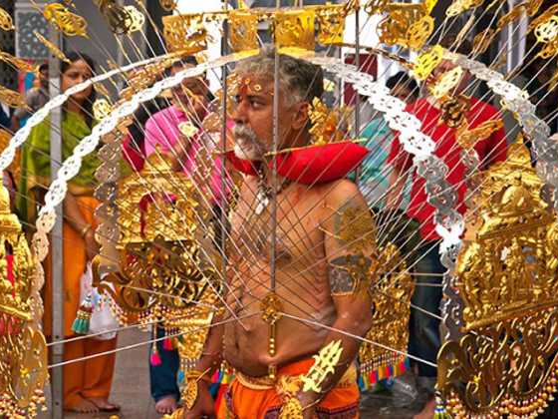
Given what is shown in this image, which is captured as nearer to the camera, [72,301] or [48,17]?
[48,17]

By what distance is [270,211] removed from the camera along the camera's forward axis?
2.95m

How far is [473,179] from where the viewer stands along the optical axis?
2.95 meters

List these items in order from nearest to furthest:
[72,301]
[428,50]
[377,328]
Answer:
[428,50], [377,328], [72,301]

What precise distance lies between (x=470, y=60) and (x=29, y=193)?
2586 millimetres

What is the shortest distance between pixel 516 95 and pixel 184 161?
2267 millimetres

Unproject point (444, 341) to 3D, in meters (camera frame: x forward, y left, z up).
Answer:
(2.47, -0.37, -0.30)

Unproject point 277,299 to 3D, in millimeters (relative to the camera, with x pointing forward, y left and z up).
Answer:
(2881, 4, -238)

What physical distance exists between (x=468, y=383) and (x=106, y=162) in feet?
3.77

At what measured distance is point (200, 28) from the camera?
2.94m

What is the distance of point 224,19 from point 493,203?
915 millimetres

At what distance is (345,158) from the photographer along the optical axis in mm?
2834

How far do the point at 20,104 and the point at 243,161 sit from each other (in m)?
0.62

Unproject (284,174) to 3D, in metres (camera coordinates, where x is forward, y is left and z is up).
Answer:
(2.90, -0.01, 0.09)

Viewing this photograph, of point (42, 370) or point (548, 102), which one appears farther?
point (548, 102)

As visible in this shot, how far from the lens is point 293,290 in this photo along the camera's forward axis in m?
2.90

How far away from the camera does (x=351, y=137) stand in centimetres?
352

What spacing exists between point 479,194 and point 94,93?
2.84 metres

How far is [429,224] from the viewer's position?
445 cm

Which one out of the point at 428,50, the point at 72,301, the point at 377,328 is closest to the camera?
the point at 428,50

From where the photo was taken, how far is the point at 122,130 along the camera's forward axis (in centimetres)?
296

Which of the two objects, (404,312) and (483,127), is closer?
(483,127)

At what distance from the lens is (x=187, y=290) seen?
354cm
